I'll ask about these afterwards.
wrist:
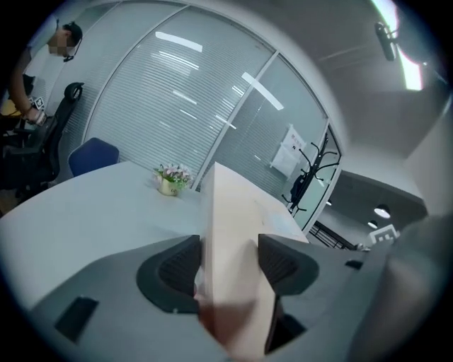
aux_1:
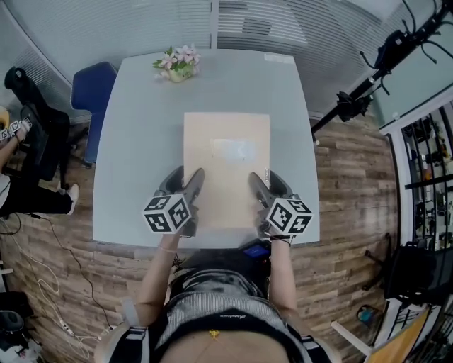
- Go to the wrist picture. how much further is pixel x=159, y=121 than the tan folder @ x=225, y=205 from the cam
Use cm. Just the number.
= 49.1
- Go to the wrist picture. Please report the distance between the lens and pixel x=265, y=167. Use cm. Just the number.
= 94.7
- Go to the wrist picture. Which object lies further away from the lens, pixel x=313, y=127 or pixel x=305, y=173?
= pixel x=313, y=127
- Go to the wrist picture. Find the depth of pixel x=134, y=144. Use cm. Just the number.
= 59.1
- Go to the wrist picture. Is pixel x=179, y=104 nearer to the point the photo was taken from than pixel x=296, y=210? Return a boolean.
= true
